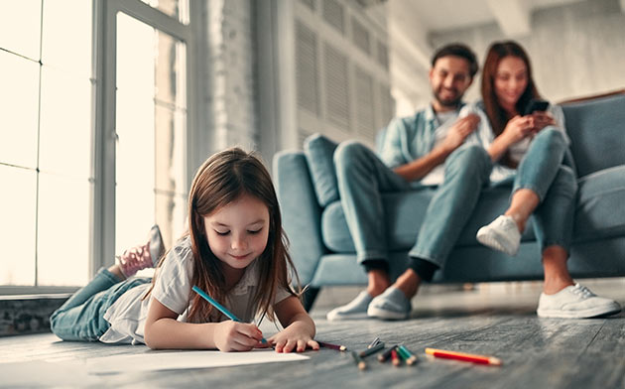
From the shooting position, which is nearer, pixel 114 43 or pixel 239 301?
pixel 239 301

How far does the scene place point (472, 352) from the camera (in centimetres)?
100

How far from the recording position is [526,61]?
2.30m

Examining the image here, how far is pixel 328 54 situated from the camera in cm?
383

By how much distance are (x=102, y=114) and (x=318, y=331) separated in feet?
4.52

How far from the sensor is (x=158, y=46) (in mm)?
2828

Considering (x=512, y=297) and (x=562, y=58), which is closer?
(x=512, y=297)

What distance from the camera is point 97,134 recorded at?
2.36 metres

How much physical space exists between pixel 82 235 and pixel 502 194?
154 cm

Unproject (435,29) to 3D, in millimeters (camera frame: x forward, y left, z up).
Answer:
(6523, -1337, 1803)

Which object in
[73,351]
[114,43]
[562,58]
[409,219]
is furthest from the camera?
[562,58]

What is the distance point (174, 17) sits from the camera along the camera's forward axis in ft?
9.60

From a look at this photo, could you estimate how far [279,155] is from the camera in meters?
2.34

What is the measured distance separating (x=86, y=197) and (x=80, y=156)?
16 centimetres

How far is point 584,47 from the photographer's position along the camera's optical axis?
5938 millimetres

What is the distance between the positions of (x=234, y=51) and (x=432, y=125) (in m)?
1.25

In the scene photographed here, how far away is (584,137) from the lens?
2289 millimetres

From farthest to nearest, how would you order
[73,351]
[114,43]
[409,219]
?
[114,43] → [409,219] → [73,351]

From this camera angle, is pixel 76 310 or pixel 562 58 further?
pixel 562 58

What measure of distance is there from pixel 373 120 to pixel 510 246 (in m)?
2.84

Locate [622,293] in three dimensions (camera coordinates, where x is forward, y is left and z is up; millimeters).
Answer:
(3703, -1921, -612)

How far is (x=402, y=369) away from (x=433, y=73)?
1900mm

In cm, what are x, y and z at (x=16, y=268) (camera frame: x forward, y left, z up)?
(203, 101, -25)
